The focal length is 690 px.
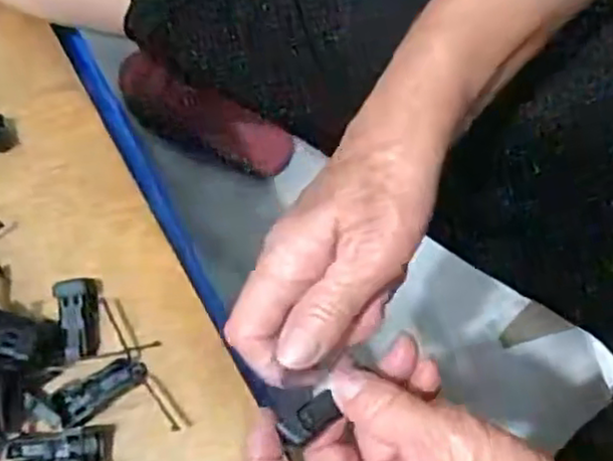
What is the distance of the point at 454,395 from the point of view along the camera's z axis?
69.6 centimetres

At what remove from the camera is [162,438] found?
0.372 meters

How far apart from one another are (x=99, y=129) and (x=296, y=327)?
0.232 meters

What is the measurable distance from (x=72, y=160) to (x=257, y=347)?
213 millimetres

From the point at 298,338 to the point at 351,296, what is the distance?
0.027 metres

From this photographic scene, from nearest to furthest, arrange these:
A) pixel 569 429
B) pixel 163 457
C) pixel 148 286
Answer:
pixel 163 457 → pixel 148 286 → pixel 569 429

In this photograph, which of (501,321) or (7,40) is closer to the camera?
(7,40)

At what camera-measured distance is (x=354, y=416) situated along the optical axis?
273 mm

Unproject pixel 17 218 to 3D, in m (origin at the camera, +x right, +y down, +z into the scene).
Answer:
(-0.173, -0.007, 0.426)

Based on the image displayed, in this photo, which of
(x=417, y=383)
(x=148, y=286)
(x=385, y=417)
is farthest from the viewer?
(x=148, y=286)

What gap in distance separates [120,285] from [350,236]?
18.6 cm

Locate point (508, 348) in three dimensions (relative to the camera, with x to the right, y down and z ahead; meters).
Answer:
(0.209, 0.122, 0.701)

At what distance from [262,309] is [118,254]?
6.30 inches

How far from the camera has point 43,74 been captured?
462mm

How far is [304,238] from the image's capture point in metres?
0.276

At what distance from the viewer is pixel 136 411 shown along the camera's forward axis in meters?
0.378

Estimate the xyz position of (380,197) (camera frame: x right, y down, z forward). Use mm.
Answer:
(29, -13, 272)

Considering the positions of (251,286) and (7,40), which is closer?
(251,286)

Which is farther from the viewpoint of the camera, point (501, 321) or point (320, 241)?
point (501, 321)

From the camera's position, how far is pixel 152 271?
1.340 ft

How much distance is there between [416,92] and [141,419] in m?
0.228

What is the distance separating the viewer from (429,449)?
0.794ft

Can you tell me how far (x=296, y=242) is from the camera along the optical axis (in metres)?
0.277
